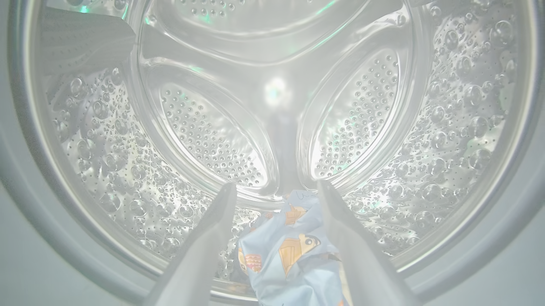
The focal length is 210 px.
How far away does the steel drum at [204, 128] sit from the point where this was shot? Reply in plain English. Somewhere near 40.6 centimeters.
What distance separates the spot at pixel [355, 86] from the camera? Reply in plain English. I'd estimate 36.3 centimeters.
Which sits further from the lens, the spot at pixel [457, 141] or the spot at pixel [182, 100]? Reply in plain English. The spot at pixel [182, 100], it's more distant.
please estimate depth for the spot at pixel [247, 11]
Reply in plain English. 29.6 centimeters, roughly.
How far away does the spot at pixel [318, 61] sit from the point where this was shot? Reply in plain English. About 33.3 centimeters.
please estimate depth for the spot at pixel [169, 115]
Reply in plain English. 39.1 centimeters or so.
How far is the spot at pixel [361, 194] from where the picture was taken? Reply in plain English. That's 39.3 centimeters.
